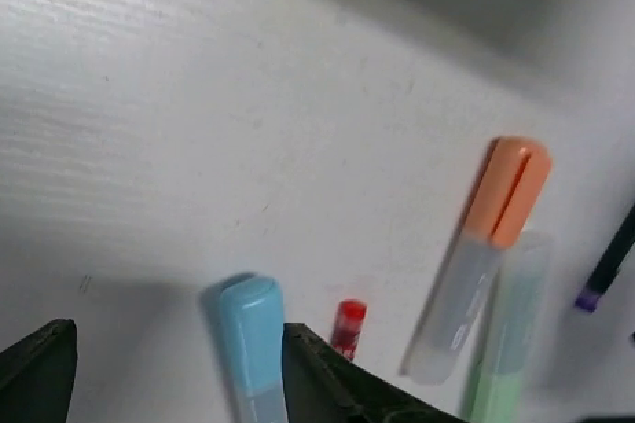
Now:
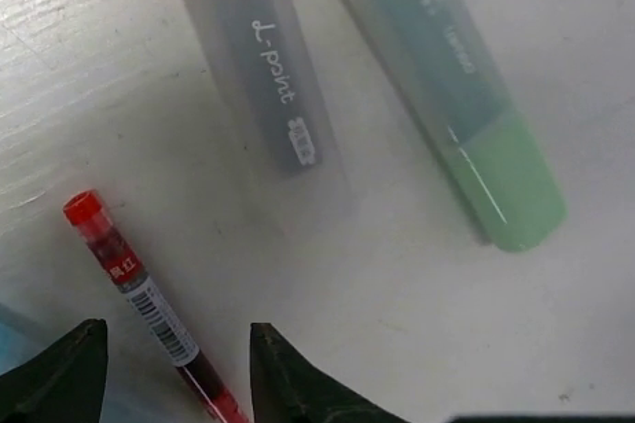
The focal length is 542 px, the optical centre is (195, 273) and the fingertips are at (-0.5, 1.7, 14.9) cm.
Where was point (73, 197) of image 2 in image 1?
[353, 299]
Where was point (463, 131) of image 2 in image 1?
[502, 369]
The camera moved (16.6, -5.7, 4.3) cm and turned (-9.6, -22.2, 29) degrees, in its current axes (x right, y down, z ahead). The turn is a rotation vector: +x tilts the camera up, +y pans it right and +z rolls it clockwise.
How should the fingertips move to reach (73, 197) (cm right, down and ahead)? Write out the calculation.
Match in image 1: (353, 299)
Lens distortion: small
With the camera's turn undone = (353, 299) rotated by (9.6, 22.2, -29) degrees = (586, 45)
Parallax in x = 586 − 73 = 513 px
Pixels from centre = 586 − 195 = 391 px
Depth = (focal length × move right − pixels from centre × move ahead) ÷ parallax = (542 × 16.6 − 391 × 4.3) ÷ 513 = (8997.2 − 1681.3) ÷ 513 = 7315.9 ÷ 513 = 14.3 cm
Right of the camera = (x − centre x) × depth ÷ focal length = (73 − 195) × 14.3 ÷ 542 = -3.2 cm
Down from the camera = (y − centre y) × depth ÷ focal length = (197 − 273) × 14.3 ÷ 542 = -2.0 cm
From the fingertips = (right, down, depth) − fingertips = (-3.2, -2.0, 14.3) − (-0.5, 1.7, 14.9) = (-2.7, -3.7, -0.6) cm
Is that point where the fingertips would close? no
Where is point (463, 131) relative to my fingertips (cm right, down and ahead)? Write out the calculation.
Match in image 1: (502, 369)
Lens distortion: small
With the camera's turn undone = (502, 369) rotated by (9.6, 22.2, -29) degrees = (866, 4)
Parallax in x = 866 − 463 = 403 px
Pixels from centre = 866 − 195 = 671 px
Depth = (focal length × move right − pixels from centre × move ahead) ÷ parallax = (542 × 16.6 − 671 × 4.3) ÷ 403 = (8997.2 − 2885.3) ÷ 403 = 6111.9 ÷ 403 = 15.2 cm
Right of the camera = (x − centre x) × depth ÷ focal length = (463 − 195) × 15.2 ÷ 542 = 7.5 cm
Down from the camera = (y − centre y) × depth ÷ focal length = (131 − 273) × 15.2 ÷ 542 = -4.0 cm
From the fingertips = (right, down, depth) − fingertips = (7.5, -4.0, 15.2) − (-0.5, 1.7, 14.9) = (8.0, -5.7, 0.3) cm
Is that point where the fingertips would close? no
